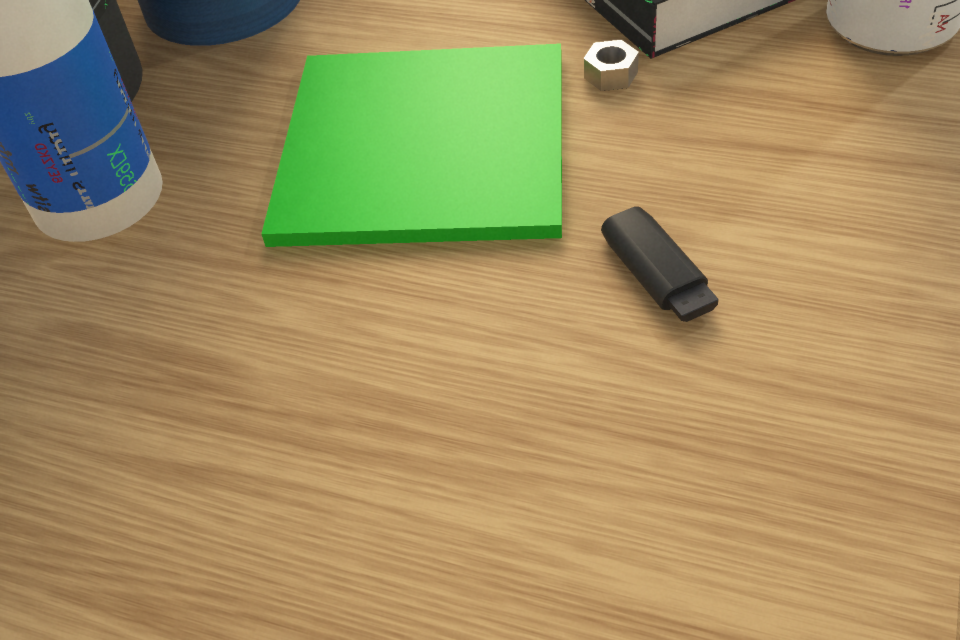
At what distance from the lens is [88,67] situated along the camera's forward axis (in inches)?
14.22

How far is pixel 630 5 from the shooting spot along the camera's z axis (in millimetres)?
441

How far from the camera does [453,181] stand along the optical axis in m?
0.395

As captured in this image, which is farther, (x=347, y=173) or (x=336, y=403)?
(x=347, y=173)

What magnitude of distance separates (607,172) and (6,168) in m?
0.219

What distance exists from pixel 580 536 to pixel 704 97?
0.665 ft

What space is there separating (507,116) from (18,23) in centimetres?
17.6

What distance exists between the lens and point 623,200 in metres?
0.390

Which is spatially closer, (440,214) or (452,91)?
(440,214)

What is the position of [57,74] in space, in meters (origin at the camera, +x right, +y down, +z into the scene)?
(-0.139, -0.081, 0.352)

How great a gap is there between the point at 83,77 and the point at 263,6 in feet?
0.442

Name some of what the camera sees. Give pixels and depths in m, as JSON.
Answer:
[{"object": "plug", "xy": [659, 264], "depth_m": 0.354}, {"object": "nut", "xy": [611, 65], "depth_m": 0.427}]

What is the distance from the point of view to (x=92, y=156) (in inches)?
14.88

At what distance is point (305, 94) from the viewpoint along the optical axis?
439 mm

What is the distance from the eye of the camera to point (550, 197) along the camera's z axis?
0.385 meters

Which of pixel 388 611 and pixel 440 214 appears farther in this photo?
pixel 440 214

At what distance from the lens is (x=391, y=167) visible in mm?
404

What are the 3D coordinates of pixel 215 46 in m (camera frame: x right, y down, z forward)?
(-0.119, -0.123, 0.479)
